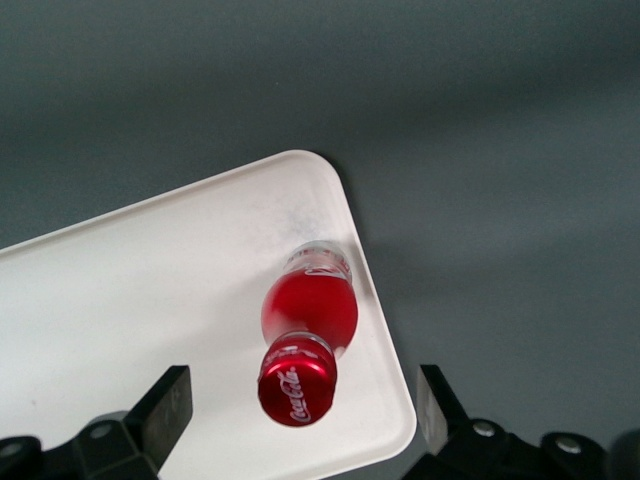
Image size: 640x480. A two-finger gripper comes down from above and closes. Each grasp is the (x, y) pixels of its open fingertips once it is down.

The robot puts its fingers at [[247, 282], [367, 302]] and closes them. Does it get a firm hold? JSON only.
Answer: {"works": false, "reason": "slips"}

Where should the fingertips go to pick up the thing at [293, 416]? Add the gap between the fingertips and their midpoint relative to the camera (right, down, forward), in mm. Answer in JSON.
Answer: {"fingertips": [[240, 347], [359, 361]], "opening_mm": 50, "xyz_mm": [-10, 48, 160]}

